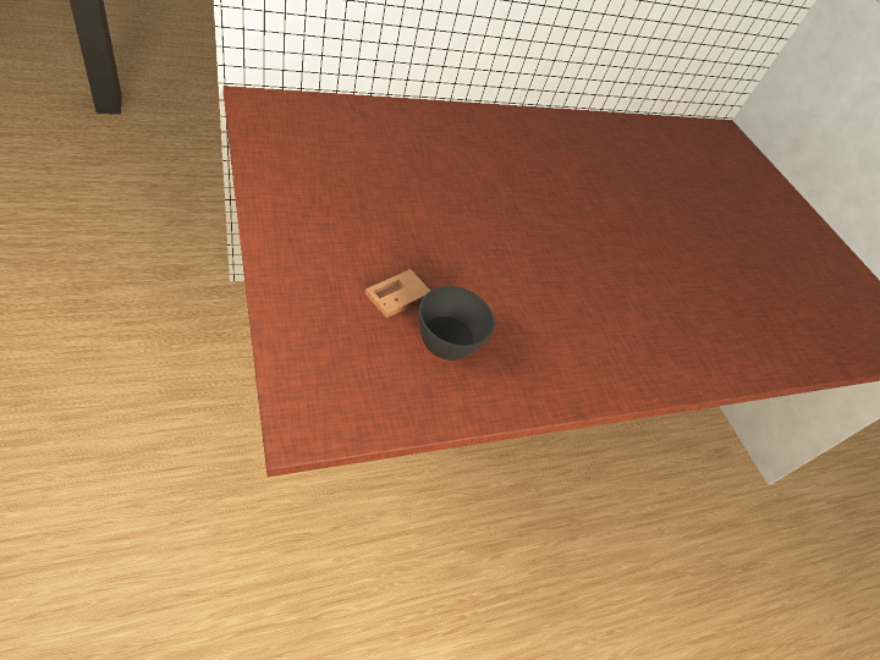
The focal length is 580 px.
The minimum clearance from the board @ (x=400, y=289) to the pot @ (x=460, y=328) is 0.041 m.
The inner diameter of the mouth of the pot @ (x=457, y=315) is 0.138 m.
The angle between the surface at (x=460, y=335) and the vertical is 90 deg.
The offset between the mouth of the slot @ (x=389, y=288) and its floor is 0.012 m.
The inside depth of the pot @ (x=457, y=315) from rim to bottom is 0.065 m.
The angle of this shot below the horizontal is 49 deg.
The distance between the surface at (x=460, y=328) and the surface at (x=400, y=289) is 0.148 m.
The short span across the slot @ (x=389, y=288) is 0.023 m.
